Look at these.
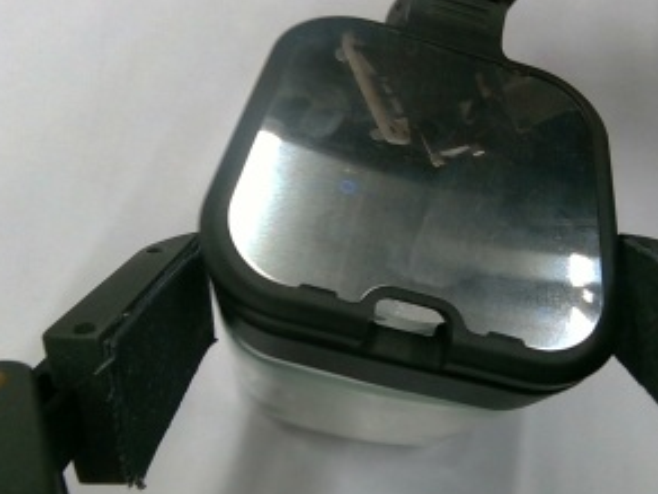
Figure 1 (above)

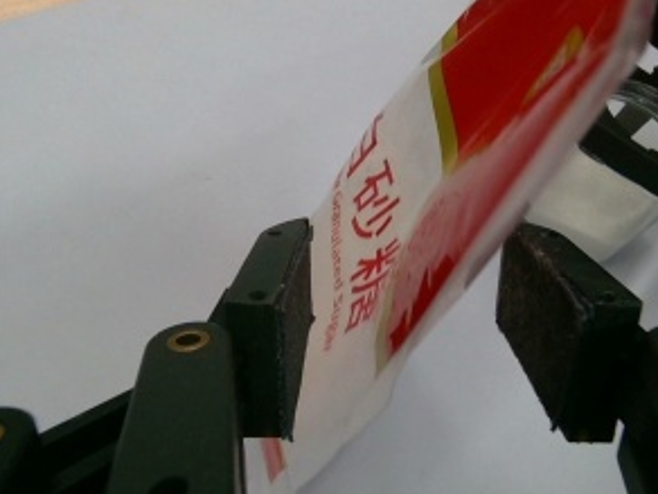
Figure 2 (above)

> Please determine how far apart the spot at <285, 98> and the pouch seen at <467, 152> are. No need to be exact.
22 cm
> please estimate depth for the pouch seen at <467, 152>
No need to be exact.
11 cm
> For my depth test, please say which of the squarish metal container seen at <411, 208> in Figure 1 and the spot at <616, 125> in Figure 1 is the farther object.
The spot at <616, 125> in Figure 1
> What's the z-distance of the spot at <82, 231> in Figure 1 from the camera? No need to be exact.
17 cm
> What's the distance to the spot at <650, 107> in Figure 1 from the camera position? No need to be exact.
23 cm
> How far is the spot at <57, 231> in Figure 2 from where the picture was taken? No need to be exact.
23 cm
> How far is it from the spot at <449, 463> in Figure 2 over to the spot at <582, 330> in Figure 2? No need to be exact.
16 cm
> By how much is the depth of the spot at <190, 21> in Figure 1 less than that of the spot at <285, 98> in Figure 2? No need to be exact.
8 cm
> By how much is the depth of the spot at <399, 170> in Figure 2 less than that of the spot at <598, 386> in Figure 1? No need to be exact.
3 cm
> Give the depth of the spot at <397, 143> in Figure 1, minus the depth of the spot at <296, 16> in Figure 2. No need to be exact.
-28 cm
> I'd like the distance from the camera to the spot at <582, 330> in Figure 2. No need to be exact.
7 cm
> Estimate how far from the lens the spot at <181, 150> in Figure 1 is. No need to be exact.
20 cm
